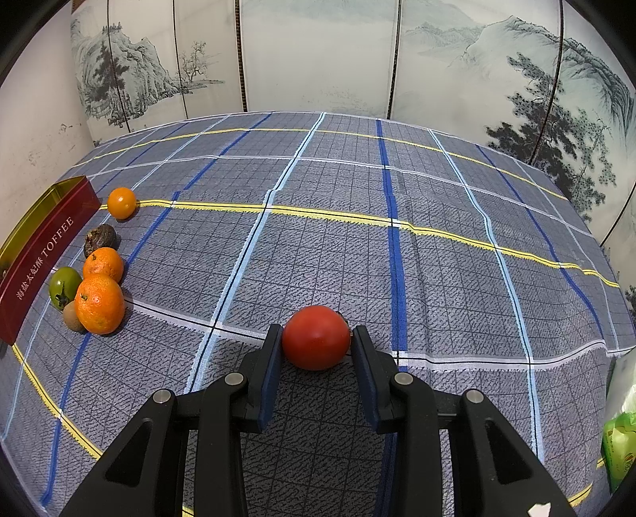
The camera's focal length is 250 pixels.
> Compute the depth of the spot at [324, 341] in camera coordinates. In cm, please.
The camera is 10.1 centimetres from the spot at [324, 341].
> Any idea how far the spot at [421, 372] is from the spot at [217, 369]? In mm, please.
Around 108 millimetres.
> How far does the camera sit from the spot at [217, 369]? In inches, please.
Looks like 4.5 inches.
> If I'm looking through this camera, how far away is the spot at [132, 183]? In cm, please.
Roughly 25.2 centimetres.
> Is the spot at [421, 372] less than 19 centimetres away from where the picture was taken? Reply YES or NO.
YES.
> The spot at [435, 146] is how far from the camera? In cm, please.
31.8 centimetres from the camera.
